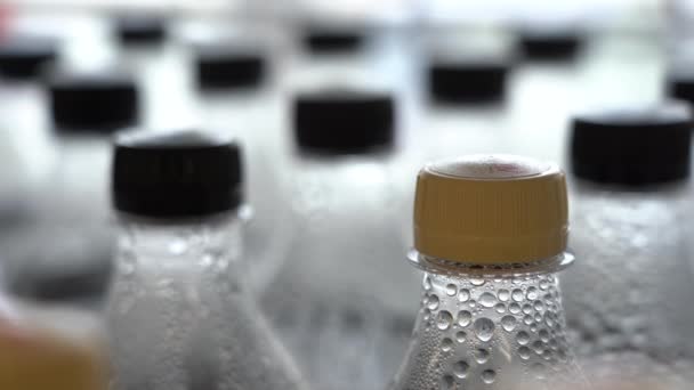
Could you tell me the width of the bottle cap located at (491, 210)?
3.0 cm
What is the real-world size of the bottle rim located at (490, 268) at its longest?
3.3 cm
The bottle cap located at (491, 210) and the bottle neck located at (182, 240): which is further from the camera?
The bottle neck
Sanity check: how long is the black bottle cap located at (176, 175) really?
2.9 cm
